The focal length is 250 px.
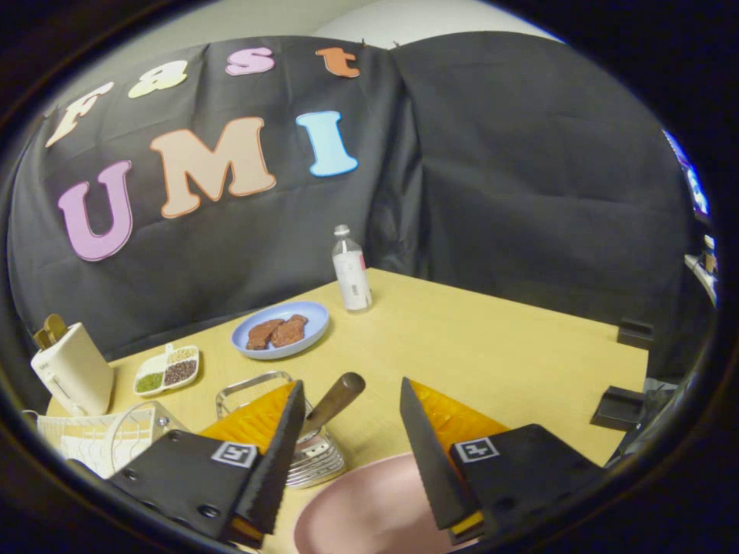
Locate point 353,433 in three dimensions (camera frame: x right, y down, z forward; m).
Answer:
(-0.016, 0.216, 0.248)

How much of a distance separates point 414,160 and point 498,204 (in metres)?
0.426

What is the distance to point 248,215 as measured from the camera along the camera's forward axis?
2.328 ft

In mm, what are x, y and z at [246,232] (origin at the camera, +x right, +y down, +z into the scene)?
(-384, -164, 719)

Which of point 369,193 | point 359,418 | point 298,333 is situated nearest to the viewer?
point 359,418

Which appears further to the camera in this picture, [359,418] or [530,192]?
[530,192]

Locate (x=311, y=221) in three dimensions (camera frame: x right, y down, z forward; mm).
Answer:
(-195, -216, 823)

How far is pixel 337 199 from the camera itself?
860 mm

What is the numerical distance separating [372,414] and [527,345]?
0.260 meters

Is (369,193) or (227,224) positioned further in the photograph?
(369,193)

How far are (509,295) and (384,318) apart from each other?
630 mm

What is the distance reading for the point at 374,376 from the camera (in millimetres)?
346

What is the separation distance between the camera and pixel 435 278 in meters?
1.136

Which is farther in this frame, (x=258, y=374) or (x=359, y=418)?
(x=258, y=374)

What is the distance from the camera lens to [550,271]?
71.5 centimetres

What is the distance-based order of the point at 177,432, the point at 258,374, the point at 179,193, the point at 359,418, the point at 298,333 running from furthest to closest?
the point at 179,193
the point at 298,333
the point at 258,374
the point at 359,418
the point at 177,432

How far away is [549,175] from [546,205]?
4.80 inches

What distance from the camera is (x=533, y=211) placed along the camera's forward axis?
2.309ft

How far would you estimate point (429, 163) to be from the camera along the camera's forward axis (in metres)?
0.952

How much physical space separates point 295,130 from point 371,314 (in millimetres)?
757

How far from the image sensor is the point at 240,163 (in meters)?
0.652

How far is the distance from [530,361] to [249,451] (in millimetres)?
369

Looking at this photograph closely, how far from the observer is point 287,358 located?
413 mm
